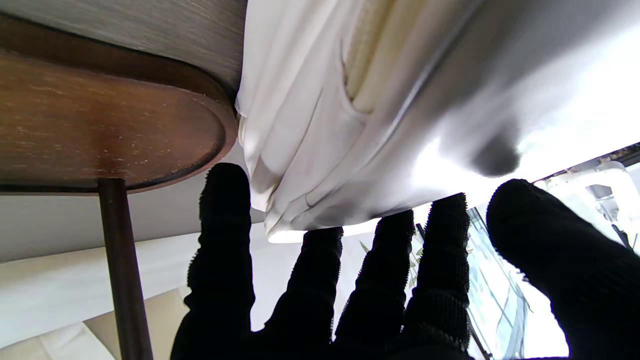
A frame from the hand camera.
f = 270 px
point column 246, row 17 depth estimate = 11.2 centimeters
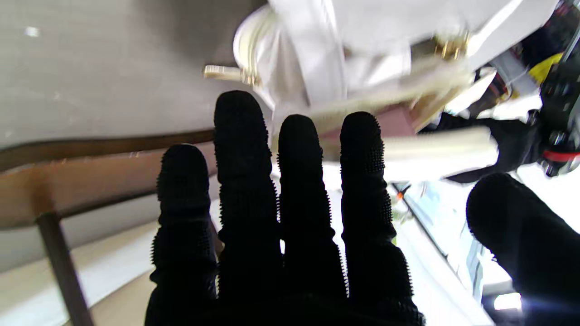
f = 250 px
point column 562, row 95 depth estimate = 22.3 centimeters
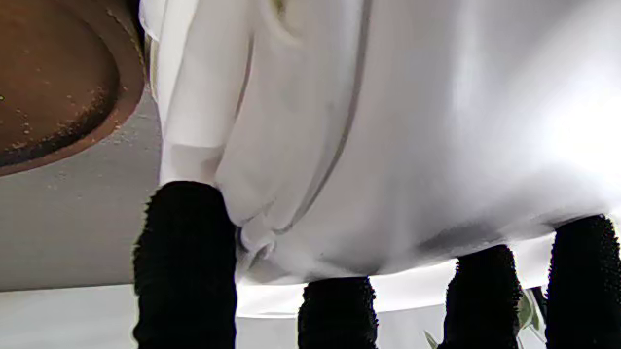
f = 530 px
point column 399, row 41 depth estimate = 6.2 centimeters
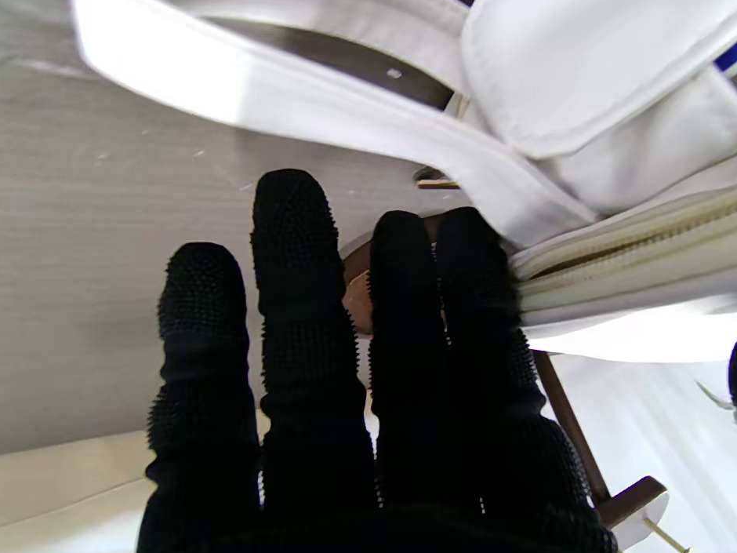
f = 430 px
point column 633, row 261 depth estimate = 9.5 centimeters
